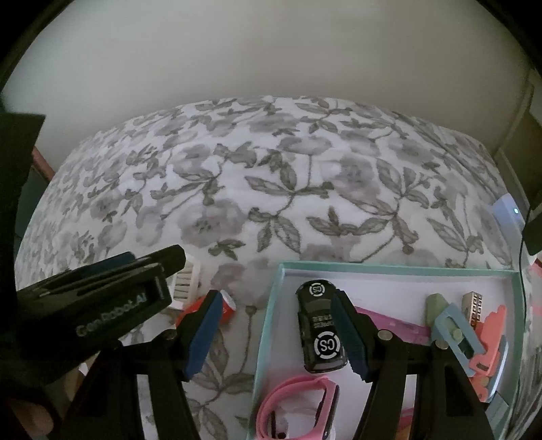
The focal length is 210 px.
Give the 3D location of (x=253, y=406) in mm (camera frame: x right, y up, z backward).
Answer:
(-15, -116, -109)

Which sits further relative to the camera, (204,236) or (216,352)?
(204,236)

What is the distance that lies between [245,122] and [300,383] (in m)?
0.34

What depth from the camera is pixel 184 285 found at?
7.13 inches

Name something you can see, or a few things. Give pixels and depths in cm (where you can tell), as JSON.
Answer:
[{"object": "clip", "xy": [186, 281], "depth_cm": 18.3}, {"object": "blue cutter", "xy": [451, 328]}, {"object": "teal-rimmed box", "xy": [271, 305], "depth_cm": 14.3}, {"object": "metal block", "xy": [473, 305]}, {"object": "small light", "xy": [508, 213]}, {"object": "black toy car", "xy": [320, 325], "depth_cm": 12.9}]

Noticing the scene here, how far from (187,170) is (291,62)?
0.28 metres

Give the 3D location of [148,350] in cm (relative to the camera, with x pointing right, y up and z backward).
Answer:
(-5.0, -4.4, -6.2)

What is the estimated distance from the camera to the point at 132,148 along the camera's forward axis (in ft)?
1.05

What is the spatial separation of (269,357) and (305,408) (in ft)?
0.17

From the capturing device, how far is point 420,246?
176 millimetres

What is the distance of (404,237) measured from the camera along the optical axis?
0.18 metres

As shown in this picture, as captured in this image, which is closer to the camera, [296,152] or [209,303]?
[209,303]

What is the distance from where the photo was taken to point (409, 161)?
226 mm

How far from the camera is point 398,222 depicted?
190 millimetres

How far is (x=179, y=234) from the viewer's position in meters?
0.21

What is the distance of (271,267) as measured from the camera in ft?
0.60

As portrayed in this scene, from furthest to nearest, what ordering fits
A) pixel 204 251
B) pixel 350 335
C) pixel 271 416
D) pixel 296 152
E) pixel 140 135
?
1. pixel 140 135
2. pixel 296 152
3. pixel 204 251
4. pixel 271 416
5. pixel 350 335

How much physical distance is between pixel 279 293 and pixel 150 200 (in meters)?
0.21
